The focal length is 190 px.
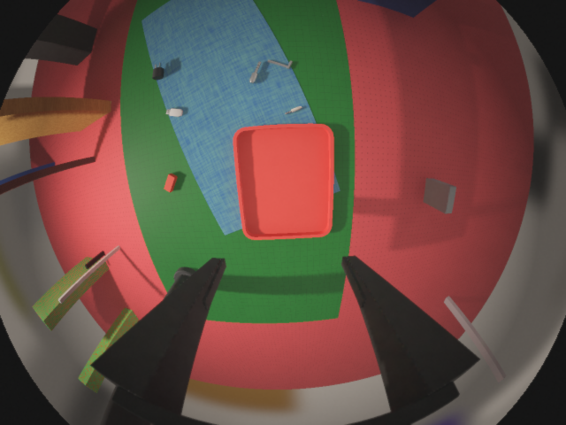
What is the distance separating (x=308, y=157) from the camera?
36.7cm

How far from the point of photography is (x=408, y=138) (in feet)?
3.553

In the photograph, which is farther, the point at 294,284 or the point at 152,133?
the point at 294,284

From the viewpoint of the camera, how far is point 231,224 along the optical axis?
1.383 feet

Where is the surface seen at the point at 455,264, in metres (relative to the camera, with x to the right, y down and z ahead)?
(2.098, 0.628, 1.520)

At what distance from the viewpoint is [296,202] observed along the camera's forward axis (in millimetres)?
400

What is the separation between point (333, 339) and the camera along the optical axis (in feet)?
6.096

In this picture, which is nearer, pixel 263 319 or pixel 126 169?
pixel 126 169

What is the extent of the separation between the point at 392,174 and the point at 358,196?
1.020ft

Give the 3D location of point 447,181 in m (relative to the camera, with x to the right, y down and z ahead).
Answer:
(1.442, -0.268, 1.185)

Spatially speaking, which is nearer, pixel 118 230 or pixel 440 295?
pixel 118 230

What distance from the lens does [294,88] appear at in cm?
31.9

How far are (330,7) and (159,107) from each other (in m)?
0.468

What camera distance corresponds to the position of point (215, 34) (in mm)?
263

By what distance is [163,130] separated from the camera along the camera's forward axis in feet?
1.121

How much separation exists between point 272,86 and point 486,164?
7.744ft

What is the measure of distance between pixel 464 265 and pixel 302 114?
108.59 inches
